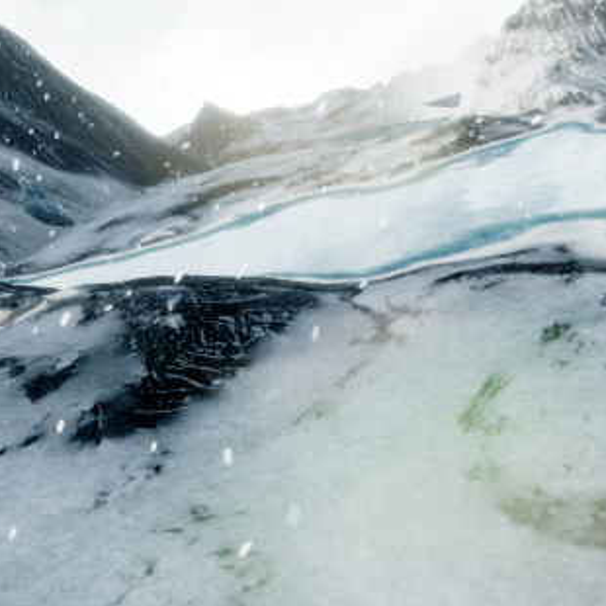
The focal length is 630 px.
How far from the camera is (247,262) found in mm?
12998

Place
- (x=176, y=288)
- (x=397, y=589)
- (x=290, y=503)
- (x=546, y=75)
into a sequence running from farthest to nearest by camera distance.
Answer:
(x=546, y=75) → (x=176, y=288) → (x=290, y=503) → (x=397, y=589)

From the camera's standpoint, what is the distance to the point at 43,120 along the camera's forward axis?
2864 centimetres

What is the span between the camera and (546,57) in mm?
20982

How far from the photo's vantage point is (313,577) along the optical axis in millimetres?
3347

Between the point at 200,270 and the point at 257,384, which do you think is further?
the point at 200,270

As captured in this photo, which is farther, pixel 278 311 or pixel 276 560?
pixel 278 311

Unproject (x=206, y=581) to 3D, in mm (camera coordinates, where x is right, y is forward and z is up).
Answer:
(-496, 3552, -1486)

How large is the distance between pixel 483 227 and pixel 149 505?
717 cm

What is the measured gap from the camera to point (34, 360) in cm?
716

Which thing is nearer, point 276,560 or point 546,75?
point 276,560

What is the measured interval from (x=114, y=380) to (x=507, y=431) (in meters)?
3.95

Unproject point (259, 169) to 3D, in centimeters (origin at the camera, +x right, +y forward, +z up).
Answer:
(-176, 2670, 575)

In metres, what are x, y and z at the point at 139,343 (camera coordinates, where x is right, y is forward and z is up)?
(-1.65, 6.76, -0.39)

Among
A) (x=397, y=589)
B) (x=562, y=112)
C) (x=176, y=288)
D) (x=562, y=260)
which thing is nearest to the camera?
(x=397, y=589)

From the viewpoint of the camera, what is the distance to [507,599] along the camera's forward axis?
2785mm

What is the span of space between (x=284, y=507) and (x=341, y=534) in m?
0.52

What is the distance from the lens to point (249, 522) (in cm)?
395

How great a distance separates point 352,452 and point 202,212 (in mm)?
15397

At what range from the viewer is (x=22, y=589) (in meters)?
3.96

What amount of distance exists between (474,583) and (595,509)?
27.1 inches

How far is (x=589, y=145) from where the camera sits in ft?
45.4

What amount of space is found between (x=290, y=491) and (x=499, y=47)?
23.2m
